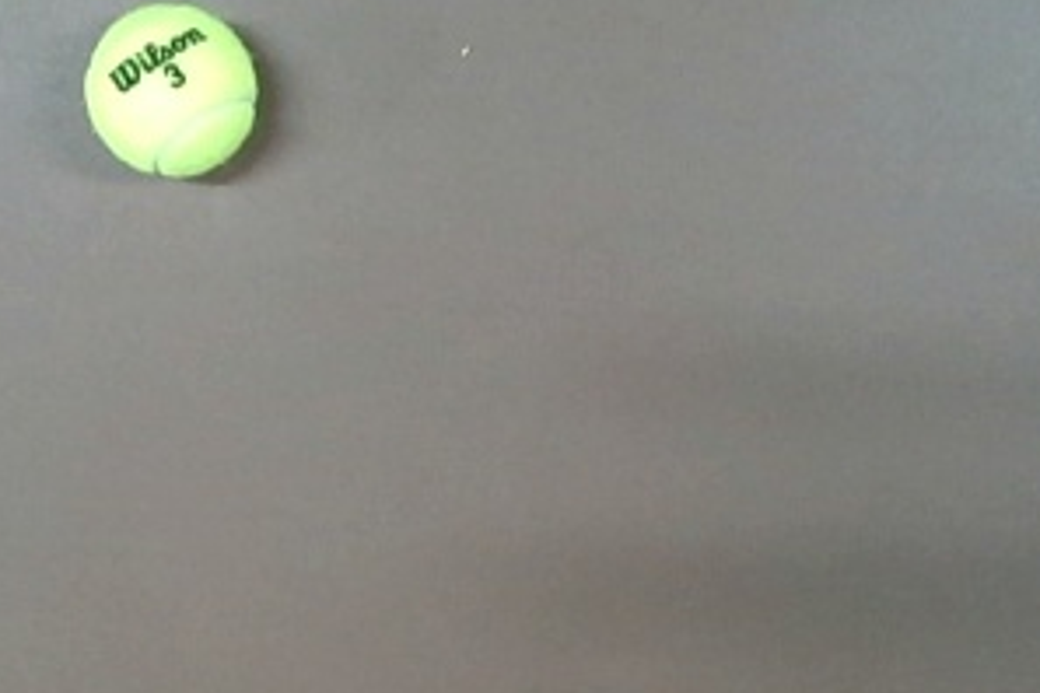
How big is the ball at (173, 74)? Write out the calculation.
Real size: about 6.8 cm
Edge pixels: (173, 5), (173, 180)
Size in the image = 180 - 5 = 175 px
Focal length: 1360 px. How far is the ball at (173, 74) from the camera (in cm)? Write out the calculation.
Distance from the camera = focal length * real size / size in the image = 1360 * 6.8 / 175 = 52.8 cm
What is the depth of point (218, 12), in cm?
57.6
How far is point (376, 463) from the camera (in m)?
0.61
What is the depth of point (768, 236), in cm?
59.2
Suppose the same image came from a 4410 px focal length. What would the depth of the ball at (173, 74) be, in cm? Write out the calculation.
Distance from the camera = focal length * real size / size in the image = 4410 * 6.8 / 175 = 171.4 cm
